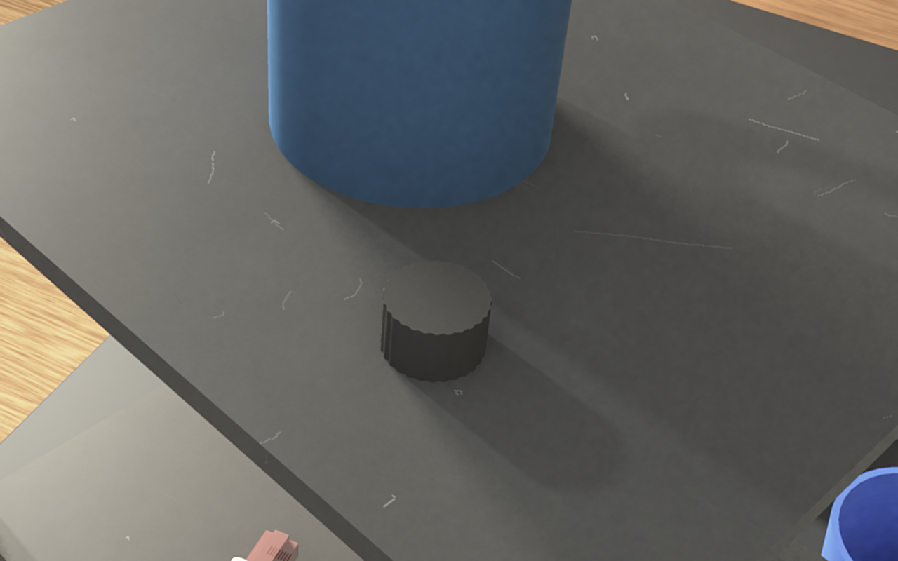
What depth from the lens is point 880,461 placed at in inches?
28.69

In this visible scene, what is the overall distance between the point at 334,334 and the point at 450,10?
72 millimetres

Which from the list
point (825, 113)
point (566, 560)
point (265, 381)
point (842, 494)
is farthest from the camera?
point (842, 494)

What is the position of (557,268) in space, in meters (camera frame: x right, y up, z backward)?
(0.024, 0.003, -0.308)

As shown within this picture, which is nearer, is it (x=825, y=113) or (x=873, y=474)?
(x=825, y=113)

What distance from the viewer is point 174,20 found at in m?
0.372

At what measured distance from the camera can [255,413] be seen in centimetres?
26.9

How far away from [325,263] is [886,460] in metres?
0.509

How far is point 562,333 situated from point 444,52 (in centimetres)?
6.5

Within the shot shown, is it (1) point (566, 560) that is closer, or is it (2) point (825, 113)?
(1) point (566, 560)

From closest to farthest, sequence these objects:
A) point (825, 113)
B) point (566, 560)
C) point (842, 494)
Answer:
point (566, 560) → point (825, 113) → point (842, 494)

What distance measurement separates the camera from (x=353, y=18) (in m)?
0.289

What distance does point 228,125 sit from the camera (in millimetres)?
338

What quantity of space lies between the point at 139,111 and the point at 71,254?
0.180 ft

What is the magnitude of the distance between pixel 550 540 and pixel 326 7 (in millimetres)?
121

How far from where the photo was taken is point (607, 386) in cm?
28.1

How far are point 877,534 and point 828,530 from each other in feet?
0.165

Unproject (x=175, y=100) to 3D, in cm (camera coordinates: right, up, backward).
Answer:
(-6.9, 4.5, -34.5)

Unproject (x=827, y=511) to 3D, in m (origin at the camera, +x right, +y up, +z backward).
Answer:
(0.193, -0.118, -0.700)

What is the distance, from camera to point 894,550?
60.6 cm

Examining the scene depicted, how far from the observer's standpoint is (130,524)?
449 mm

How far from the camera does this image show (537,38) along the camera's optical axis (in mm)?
302

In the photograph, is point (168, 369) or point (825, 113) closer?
point (168, 369)
